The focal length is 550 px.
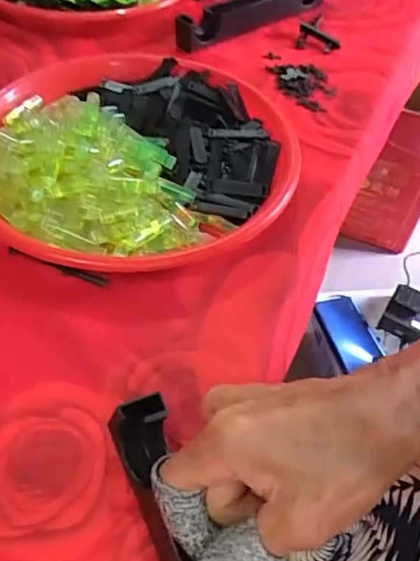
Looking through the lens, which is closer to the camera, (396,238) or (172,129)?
(172,129)

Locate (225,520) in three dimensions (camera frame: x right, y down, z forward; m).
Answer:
(0.007, 0.108, 0.246)

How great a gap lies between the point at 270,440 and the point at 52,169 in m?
0.264

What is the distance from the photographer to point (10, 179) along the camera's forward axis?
0.391 meters

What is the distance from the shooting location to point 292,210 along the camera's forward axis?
43.0 centimetres

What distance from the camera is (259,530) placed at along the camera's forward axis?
0.728 ft

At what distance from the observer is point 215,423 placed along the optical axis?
0.219m

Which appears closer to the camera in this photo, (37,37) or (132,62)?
(132,62)

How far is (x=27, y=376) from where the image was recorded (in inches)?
12.63

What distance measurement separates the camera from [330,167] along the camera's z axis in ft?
1.535

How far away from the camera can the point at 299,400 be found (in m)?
0.227

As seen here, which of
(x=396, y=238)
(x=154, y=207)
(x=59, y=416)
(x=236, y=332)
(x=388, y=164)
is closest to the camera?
(x=59, y=416)

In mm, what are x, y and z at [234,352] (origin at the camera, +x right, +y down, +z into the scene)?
(15, 45, 342)

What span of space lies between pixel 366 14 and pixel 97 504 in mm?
608

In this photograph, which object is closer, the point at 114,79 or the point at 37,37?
the point at 114,79

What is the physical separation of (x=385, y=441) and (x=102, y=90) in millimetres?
402

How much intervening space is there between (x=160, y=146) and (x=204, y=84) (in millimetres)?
84

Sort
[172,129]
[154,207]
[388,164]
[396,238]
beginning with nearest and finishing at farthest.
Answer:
[154,207], [172,129], [388,164], [396,238]

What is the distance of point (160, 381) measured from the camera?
32.9 centimetres

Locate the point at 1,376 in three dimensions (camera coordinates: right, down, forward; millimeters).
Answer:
(-122, 56, 320)

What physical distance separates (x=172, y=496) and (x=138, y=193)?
0.734 ft

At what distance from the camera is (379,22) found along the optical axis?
635 mm
